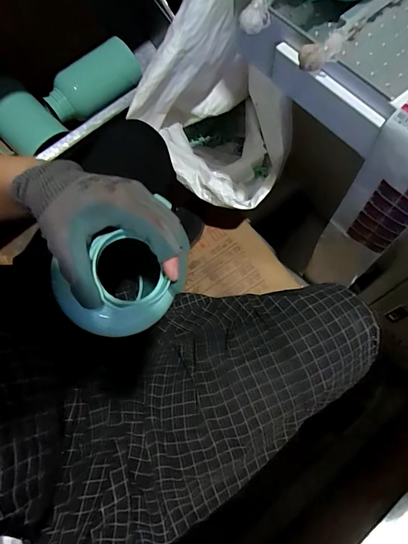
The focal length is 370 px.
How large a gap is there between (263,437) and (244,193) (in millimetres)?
708

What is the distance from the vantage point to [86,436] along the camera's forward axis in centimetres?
39.6

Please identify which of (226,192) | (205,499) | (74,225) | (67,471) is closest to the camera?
(74,225)

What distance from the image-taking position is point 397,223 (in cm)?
56.5

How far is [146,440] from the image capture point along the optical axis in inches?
17.17

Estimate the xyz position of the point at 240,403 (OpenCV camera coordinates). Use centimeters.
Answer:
(4.3, 15.3, 43.2)

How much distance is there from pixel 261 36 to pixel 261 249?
21.04 inches

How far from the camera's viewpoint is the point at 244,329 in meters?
0.478

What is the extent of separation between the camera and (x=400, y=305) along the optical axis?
28.54 inches

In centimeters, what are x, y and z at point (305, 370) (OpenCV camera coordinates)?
(11.7, 11.4, 43.0)

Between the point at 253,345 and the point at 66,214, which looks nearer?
the point at 66,214

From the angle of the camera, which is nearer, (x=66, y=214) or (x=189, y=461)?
(x=66, y=214)

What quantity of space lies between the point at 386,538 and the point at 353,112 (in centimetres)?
52.6

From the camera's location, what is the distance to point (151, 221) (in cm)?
30.9

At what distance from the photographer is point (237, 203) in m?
0.846

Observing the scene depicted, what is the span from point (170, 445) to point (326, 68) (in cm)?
52.5

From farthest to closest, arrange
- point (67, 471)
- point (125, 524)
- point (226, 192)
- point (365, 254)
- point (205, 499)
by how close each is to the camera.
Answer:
point (226, 192)
point (365, 254)
point (205, 499)
point (125, 524)
point (67, 471)

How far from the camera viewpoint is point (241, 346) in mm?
460

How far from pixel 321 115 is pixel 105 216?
0.405 meters

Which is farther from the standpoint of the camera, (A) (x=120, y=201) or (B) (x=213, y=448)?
(B) (x=213, y=448)

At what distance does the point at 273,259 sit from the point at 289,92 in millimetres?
469

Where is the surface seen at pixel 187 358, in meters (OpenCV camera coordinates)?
(-0.021, 0.112, 0.482)

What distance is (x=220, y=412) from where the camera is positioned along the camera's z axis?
433mm
